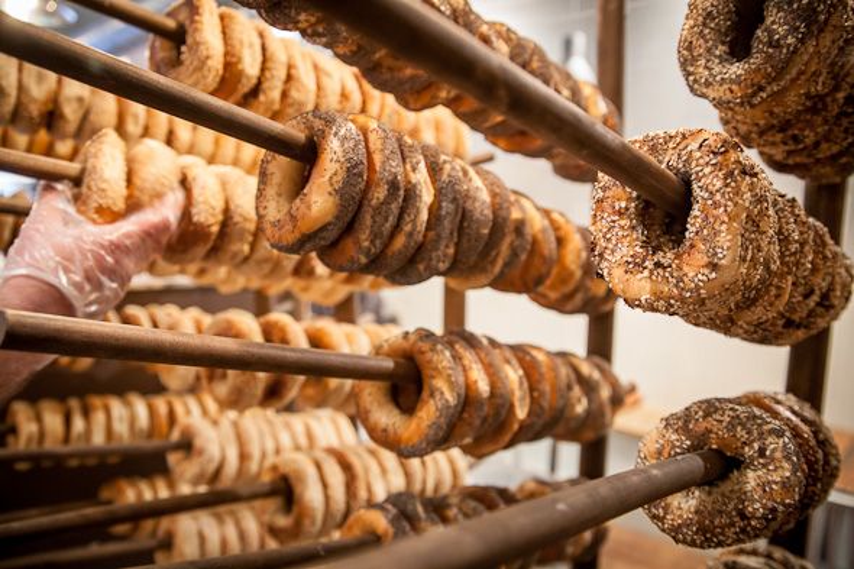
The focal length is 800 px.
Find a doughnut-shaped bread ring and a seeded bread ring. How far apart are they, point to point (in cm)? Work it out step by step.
Doughnut-shaped bread ring: pixel (743, 485), depth: about 51.1 cm
Seeded bread ring: pixel (705, 235), depth: about 44.3 cm
Offset across the image: about 16.2 cm
Depth offset = 51.1 - 44.3 = 6.8 cm
Distance = sqrt(offset across the image^2 + depth offset^2) = sqrt(16.2^2 + 6.8^2) = 17.6 cm
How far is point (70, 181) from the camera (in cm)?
69.7
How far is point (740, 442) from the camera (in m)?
0.52
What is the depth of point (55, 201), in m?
0.68
